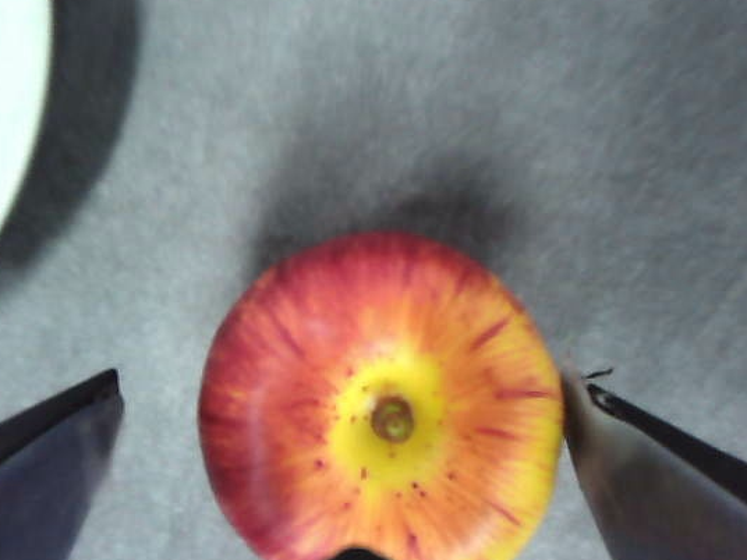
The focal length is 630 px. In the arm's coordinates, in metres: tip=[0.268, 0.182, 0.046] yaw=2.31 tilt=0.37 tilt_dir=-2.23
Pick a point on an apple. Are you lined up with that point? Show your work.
Apple: at (385, 414)
Spot straight below the gripper: (346, 388)
Gap right in the picture ≈ 0.008 m
Gap up in the picture ≈ 0.001 m
Picture right, in the arm's axes = (cos(yaw), sin(yaw)) = (cos(2.31), sin(2.31)) = (-0.674, 0.739)
Picture up, in the arm's axes = (-sin(yaw), cos(yaw)) = (-0.739, -0.674)
Move = gap right × picture right + gap up × picture up = 0.008 × (-0.674, 0.739) + 0.001 × (-0.739, -0.674) = (-0.006, 0.005) m
New position = tip + move = (0.268, 0.182) + (-0.006, 0.005) = (0.262, 0.187) m
Length of the move = √((-0.006)² + 0.005²) = 0.008 m
Lined up (within 0.02 m)? 0.008 < 0.02, so yes
